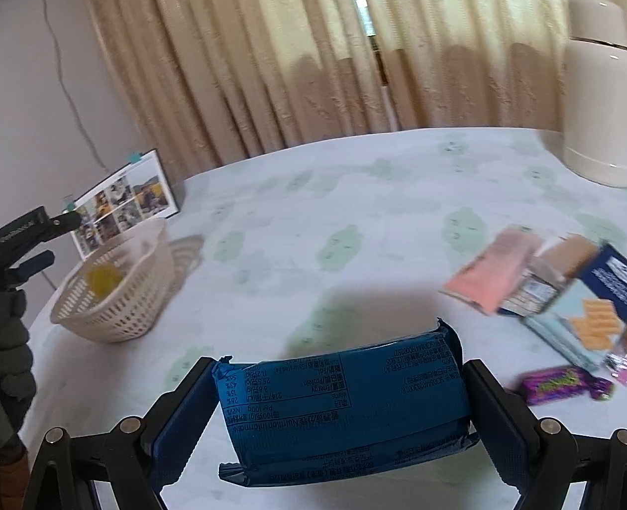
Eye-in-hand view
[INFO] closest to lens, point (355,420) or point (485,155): point (355,420)
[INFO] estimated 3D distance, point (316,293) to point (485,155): 32 cm
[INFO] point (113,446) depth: 5 cm
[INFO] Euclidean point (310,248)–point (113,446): 27 cm
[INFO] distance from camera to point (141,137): 117 cm
